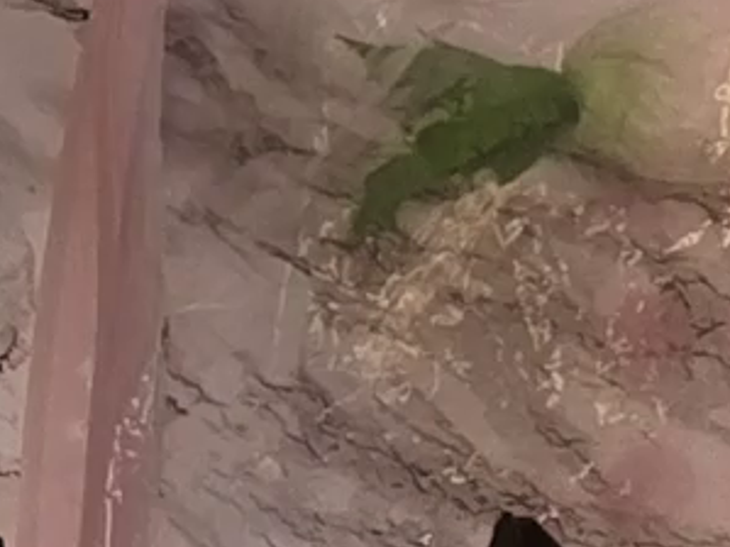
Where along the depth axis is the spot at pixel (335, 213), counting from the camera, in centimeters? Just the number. 22
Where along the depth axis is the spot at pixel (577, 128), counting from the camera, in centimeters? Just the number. 21
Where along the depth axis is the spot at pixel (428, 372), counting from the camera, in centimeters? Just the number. 22
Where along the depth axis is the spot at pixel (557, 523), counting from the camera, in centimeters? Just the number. 21
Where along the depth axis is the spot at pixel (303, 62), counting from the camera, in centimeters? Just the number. 22
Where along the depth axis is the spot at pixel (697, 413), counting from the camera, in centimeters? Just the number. 22
